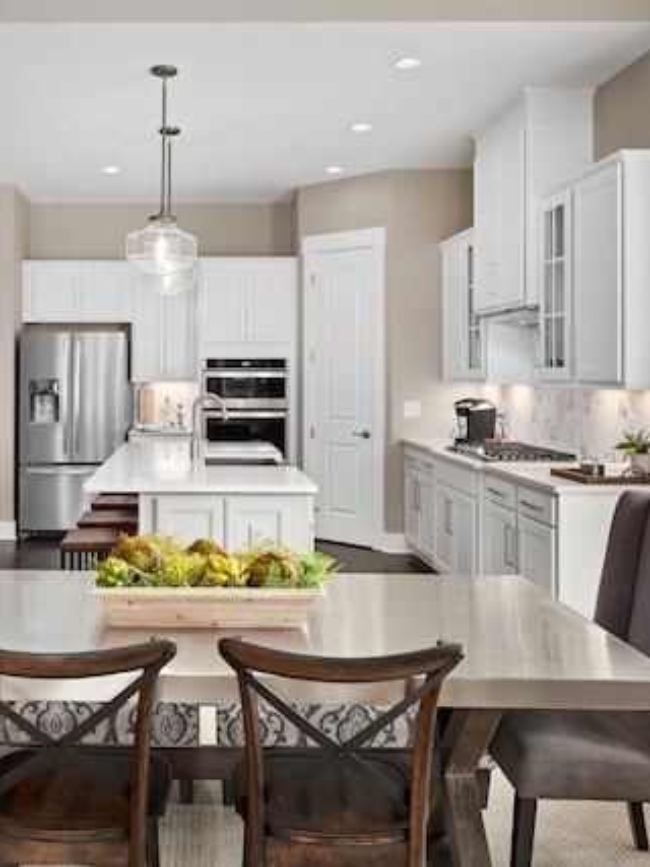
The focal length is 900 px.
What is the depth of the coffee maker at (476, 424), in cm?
585.2
